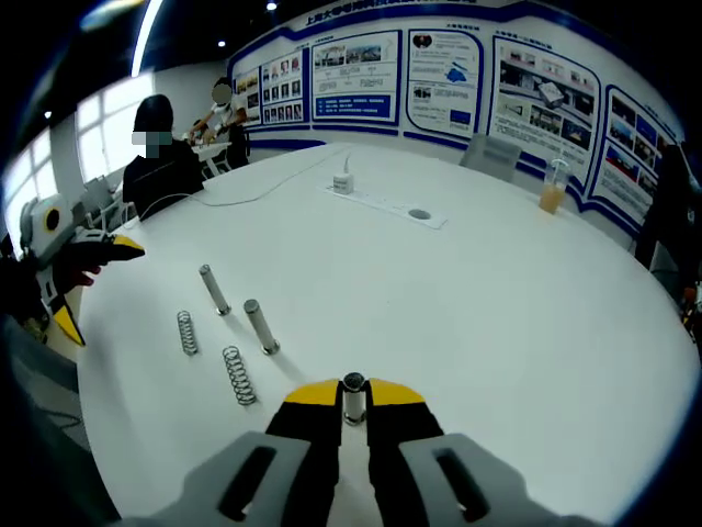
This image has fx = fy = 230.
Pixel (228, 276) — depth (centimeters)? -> 26.1 centimeters
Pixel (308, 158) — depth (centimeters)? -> 75.1 centimeters
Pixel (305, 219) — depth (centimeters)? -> 37.4 centimeters
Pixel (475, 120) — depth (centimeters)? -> 144.1 centimeters
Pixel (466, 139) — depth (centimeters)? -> 160.2 centimeters
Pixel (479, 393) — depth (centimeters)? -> 15.2 centimeters
